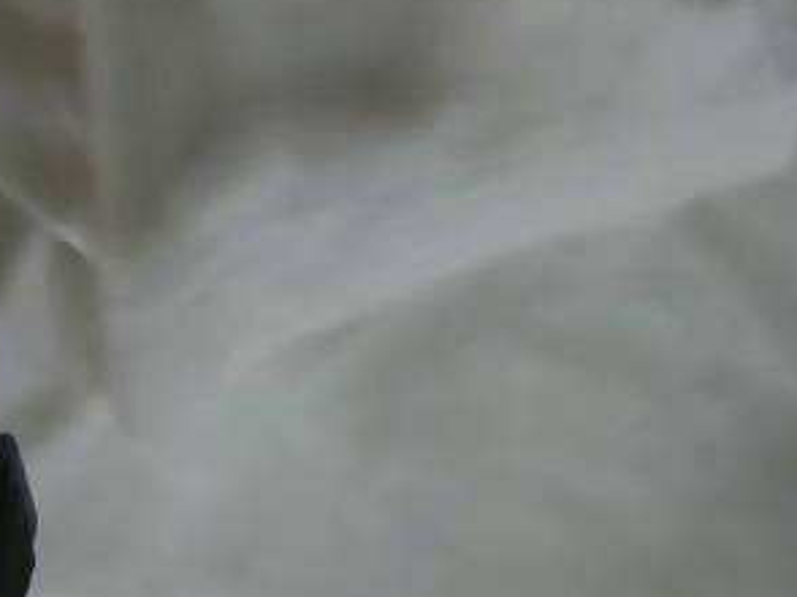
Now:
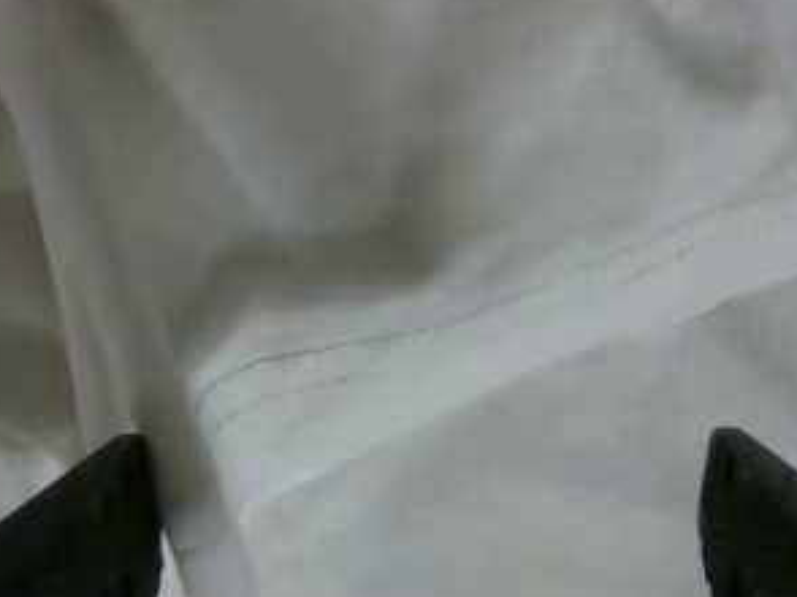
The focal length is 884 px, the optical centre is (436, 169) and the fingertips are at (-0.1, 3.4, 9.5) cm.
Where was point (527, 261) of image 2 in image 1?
[513, 138]
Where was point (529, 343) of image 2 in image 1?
[510, 214]
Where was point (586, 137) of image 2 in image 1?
[574, 25]
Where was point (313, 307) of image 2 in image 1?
[310, 164]
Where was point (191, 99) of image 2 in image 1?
out of view
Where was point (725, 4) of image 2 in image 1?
out of view
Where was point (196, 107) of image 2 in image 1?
out of view
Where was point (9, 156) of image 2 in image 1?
out of view
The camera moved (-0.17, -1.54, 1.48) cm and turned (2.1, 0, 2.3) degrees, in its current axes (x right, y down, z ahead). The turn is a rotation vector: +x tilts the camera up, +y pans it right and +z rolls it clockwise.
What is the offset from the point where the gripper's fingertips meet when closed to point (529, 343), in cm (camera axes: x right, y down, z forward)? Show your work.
Match in image 1: (510, 214)
Lens distortion: small
Corrected for the turn = (510, 214) rotated by (-2.1, 0, -2.3) degrees = (513, 244)
Disparity in y = 244 - 343 = -99 px
Pixels from centre = 244 - 169 = 75 px
Depth = (focal length × move down - pixels from centre × move ahead) / disparity = (884 × (-1.54) - 75 × 1.48) / (-99) = (-1361.36 - 111) / (-99) = -1472.36 / (-99) = 14.9 cm
Right of the camera = (x - centre x) × depth / focal length = (529 - 436) × 14.9 / 884 = 1.6 cm
Down from the camera = (y - centre y) × depth / focal length = (343 - 169) × 14.9 / 884 = 2.9 cm
Offset = (right, down, depth) - fingertips = (1.6, 2.9, 14.9) - (-0.1, 3.4, 9.5) = (1.7, -0.5, 5.4) cm
Between the fingers? no
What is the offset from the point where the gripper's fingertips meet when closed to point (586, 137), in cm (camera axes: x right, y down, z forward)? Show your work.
Match in image 1: (574, 25)
Lens distortion: small
Corrected for the turn = (574, 25) rotated by (-2.1, 0, -2.3) degrees = (568, 53)
Disparity in y = 53 - 137 = -84 px
Pixels from centre = 53 - 169 = -116 px
Depth = (focal length × move down - pixels from centre × move ahead) / disparity = (884 × (-1.54) - (-116) × 1.48) / (-84) = (-1361.36 - (-171.68)) / (-84) = -1189.68 / (-84) = 14.2 cm
Right of the camera = (x - centre x) × depth / focal length = (586 - 436) × 14.2 / 884 = 2.4 cm
Down from the camera = (y - centre y) × depth / focal length = (137 - 169) × 14.2 / 884 = -0.5 cm
Offset = (right, down, depth) - fingertips = (2.4, -0.5, 14.2) - (-0.1, 3.4, 9.5) = (2.5, -3.9, 4.7) cm
Between the fingers? no
